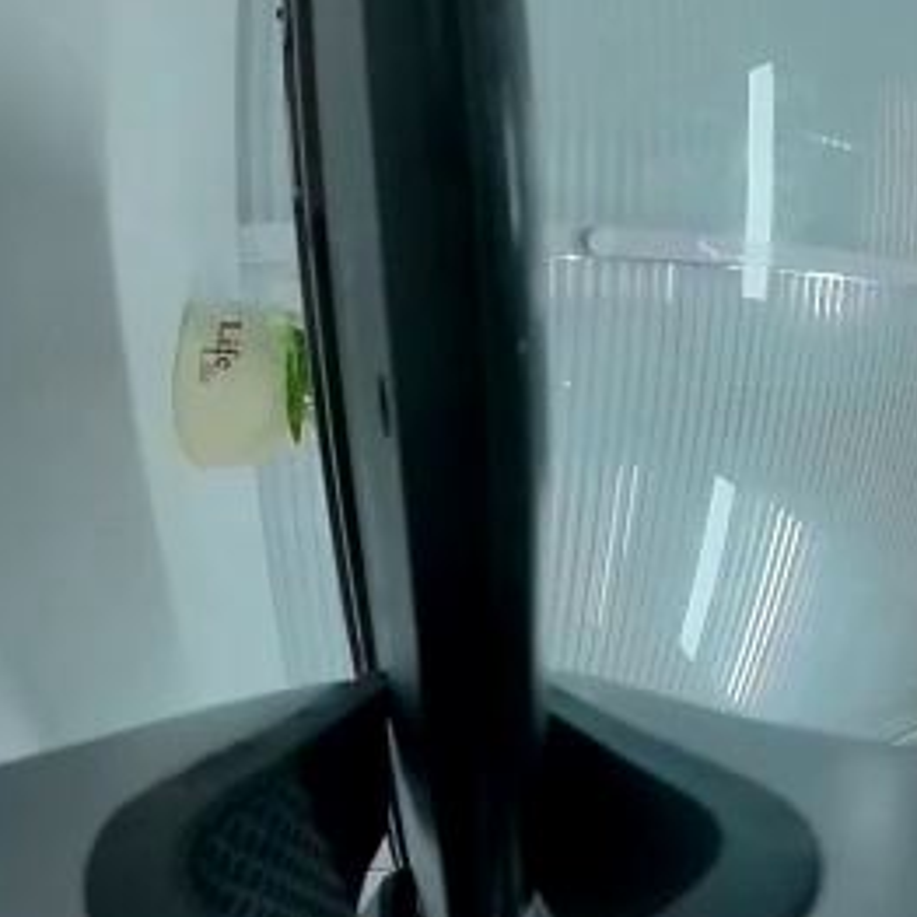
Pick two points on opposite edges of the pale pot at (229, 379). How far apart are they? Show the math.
Actual span: about 11.4 cm
Edge pixels: (234, 306), (234, 463)
Span in pixels = 463 - 306 = 157 px
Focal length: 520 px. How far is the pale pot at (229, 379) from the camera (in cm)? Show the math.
Distance = focal length * actual span / span in pixels = 520 * 11.4 / 157 = 37.8 cm
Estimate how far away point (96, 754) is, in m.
0.063
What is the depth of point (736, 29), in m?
0.487
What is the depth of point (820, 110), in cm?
52.1
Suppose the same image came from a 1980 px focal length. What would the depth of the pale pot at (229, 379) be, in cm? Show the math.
Distance = focal length * actual span / span in pixels = 1980 * 11.4 / 157 = 143.8 cm
